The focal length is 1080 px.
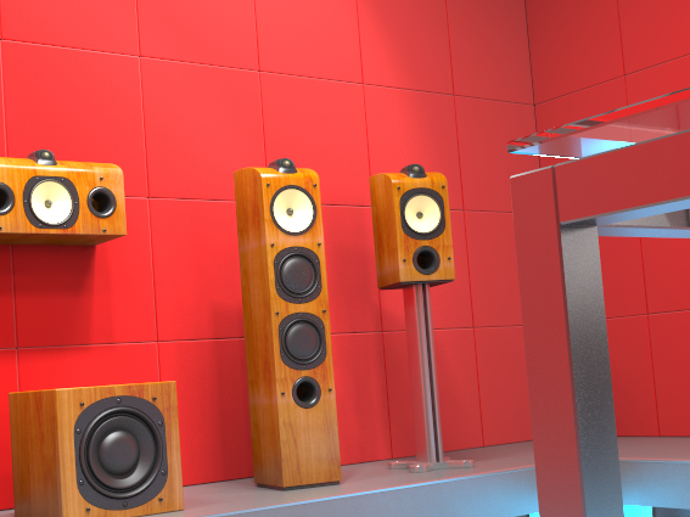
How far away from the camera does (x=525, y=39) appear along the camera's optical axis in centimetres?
501

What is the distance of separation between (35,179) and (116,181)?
267 millimetres

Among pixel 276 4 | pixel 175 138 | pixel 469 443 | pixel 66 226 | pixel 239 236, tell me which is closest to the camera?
pixel 66 226

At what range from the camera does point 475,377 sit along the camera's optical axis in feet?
14.9

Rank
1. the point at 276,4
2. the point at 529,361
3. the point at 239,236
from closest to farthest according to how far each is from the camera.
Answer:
the point at 529,361 < the point at 239,236 < the point at 276,4

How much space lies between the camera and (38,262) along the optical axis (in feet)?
11.3

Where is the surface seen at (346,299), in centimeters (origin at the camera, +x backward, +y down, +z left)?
(-418, 16, 0)

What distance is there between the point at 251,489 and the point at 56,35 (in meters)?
1.63

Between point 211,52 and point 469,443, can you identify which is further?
point 469,443

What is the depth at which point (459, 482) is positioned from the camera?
3.35 m

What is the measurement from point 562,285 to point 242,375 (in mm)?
3459

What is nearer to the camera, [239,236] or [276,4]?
[239,236]

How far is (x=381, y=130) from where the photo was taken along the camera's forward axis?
4406mm

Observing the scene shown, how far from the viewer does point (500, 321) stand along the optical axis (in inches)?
184

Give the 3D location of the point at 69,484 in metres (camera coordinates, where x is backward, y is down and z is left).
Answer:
(-2.76, 0.59, 0.72)

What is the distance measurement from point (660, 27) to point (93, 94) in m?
2.31

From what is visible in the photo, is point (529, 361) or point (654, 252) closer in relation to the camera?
point (529, 361)

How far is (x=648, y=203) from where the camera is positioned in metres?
0.41

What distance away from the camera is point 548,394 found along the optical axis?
1.47 ft

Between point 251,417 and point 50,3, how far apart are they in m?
1.53

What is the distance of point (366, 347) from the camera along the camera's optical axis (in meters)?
4.21

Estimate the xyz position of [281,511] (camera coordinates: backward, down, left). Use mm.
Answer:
(-2941, 696, 174)

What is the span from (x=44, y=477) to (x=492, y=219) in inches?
98.4
